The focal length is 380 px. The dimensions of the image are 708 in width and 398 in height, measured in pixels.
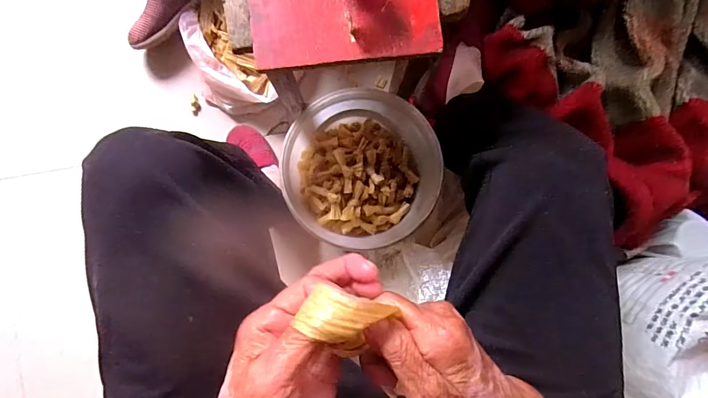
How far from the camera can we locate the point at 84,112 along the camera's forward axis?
1.50 metres

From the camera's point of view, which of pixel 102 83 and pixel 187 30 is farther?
pixel 102 83

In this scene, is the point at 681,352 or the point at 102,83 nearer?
the point at 681,352

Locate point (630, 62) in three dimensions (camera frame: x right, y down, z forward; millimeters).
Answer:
(475, -235, 661)

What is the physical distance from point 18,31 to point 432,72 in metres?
1.46

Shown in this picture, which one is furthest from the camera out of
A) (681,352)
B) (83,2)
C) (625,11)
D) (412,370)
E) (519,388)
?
(83,2)

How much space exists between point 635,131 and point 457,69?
1.017 feet

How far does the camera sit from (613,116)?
2.159 feet

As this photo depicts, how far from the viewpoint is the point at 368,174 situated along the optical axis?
2.161 ft

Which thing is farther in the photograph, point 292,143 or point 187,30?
point 187,30

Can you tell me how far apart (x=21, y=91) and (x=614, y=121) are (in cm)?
178.3

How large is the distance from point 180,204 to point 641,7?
80.4 cm

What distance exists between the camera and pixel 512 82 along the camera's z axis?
26.30 inches

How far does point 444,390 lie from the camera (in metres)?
0.21

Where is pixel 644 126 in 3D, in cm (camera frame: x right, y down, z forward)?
(47.6, -11.8, 62.8)

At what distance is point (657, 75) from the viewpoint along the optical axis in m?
0.65

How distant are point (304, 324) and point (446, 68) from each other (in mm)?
617

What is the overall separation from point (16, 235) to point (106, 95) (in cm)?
69.4

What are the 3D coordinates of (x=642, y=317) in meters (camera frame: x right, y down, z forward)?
(0.387, 0.160, 0.515)

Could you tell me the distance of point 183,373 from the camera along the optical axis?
0.29 meters

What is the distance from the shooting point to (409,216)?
0.67m

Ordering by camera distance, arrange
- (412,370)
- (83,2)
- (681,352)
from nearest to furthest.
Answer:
(412,370) → (681,352) → (83,2)

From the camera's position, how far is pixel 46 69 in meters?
1.41
